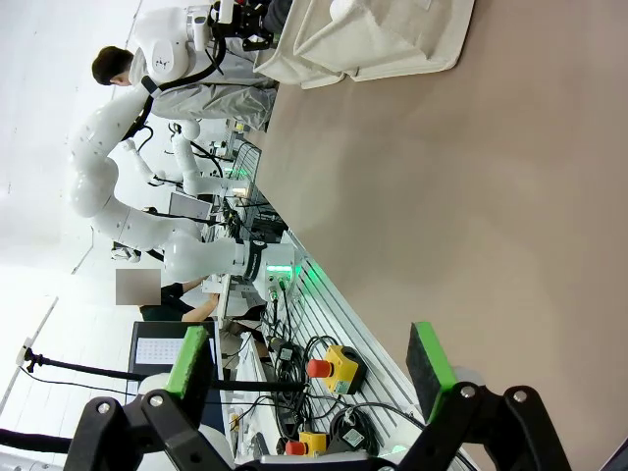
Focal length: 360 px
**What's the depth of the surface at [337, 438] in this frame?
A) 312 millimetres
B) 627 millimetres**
B

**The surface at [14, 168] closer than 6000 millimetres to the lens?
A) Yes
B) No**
A

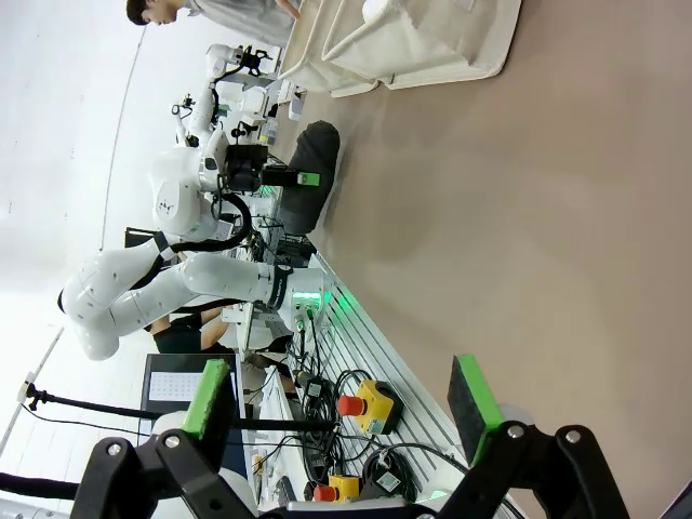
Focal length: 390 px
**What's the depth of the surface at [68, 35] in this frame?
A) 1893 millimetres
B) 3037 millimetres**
B

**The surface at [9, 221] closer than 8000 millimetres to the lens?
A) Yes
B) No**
A

